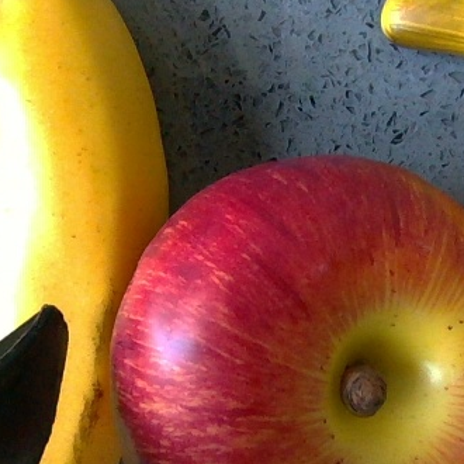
1. In the wrist camera image, what side-to-side and up-down translation aligns the tool tip with the apple @ 253,287?
[1] 0.3 in left, 0.9 in up [2] 0.3 in left, 0.9 in down
[1] 0.3 in left, 0.9 in up
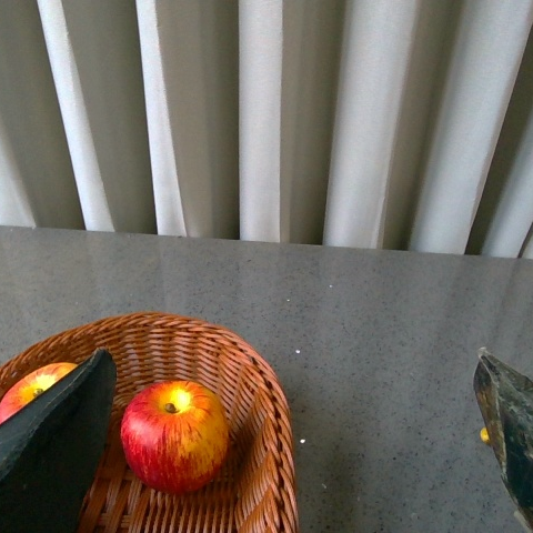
2. In the wrist camera image, what side-to-side and up-down translation aligns the tool tip with the red apple @ 173,434?
[1] 2.3 in right, 6.3 in up [2] 2.3 in left, 6.3 in up [3] 2.3 in left, 6.3 in down [4] 2.3 in right, 6.3 in down
[3] 2.3 in left, 6.3 in down
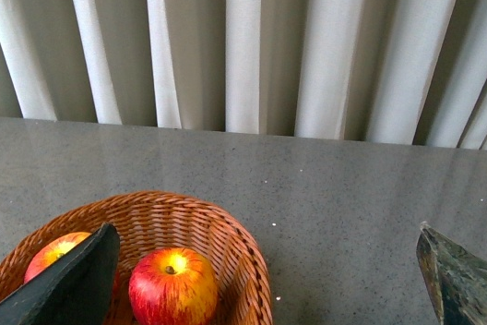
3. In the wrist camera image, what side-to-side and up-down translation aligns the tool tip with the apples @ 173,294?
[1] 2.1 in right, 6.4 in up [2] 2.1 in right, 6.4 in down [3] 2.1 in left, 6.4 in down [4] 2.1 in left, 6.4 in up
[3] 2.1 in left, 6.4 in down
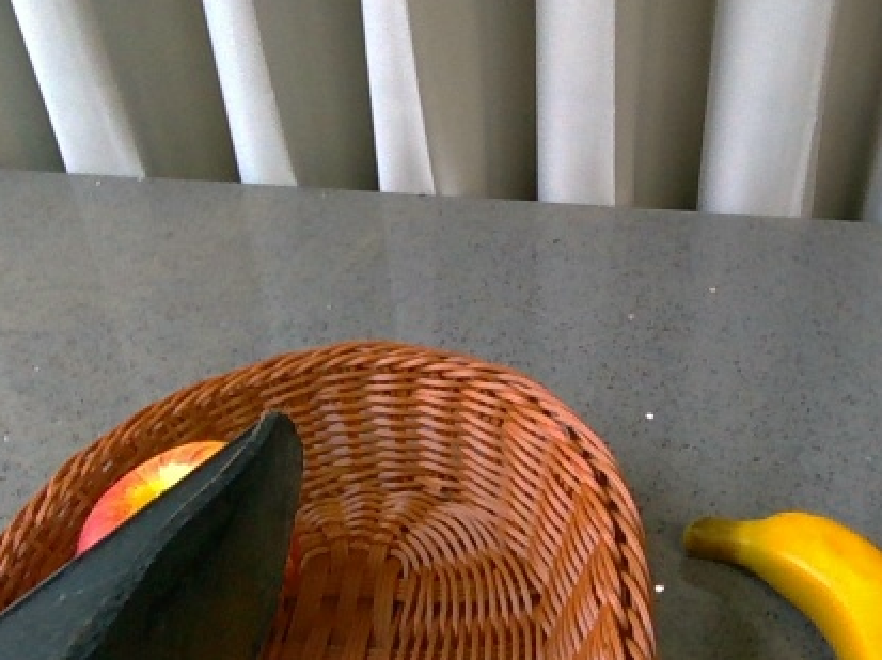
4. In the wrist camera image, what side-to-side and up-down translation aligns the tool tip with the banana @ 861,624?
[1] 4.3 in right, 8.6 in up [2] 4.3 in right, 8.6 in down [3] 4.3 in left, 8.6 in down [4] 4.3 in left, 8.6 in up
[2] 4.3 in right, 8.6 in down
